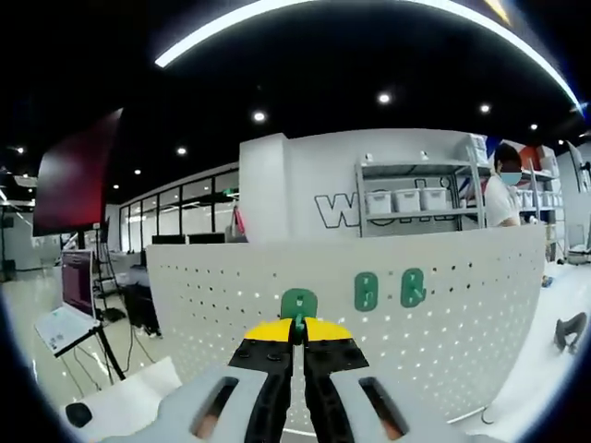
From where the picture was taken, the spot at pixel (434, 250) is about 17 cm away.
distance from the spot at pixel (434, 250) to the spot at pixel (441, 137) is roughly 315 cm
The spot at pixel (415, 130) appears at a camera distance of 226 cm.
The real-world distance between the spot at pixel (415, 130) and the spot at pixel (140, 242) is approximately 678 cm.
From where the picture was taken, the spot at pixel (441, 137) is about 213 cm away.
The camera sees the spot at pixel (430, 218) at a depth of 216 cm.
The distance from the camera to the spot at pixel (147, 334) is 152 cm.
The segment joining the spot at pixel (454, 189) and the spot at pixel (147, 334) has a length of 441 cm.
